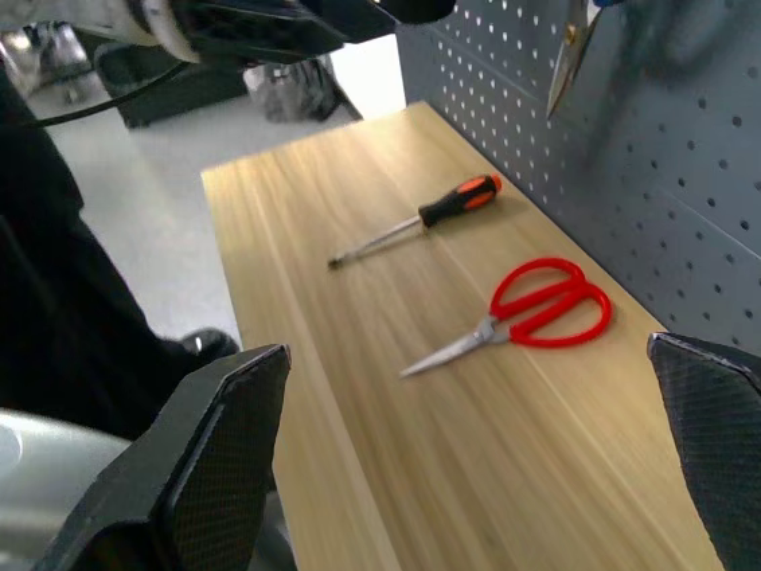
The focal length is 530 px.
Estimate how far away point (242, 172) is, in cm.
60.8
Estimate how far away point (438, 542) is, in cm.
29.7
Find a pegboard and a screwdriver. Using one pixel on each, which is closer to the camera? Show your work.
Pegboard: pixel (694, 160), depth ≈ 31.8 cm
Screwdriver: pixel (473, 194), depth ≈ 49.6 cm
Comparison: 31.8 < 49.6
Closer to the camera: pegboard
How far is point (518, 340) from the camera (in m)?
0.39
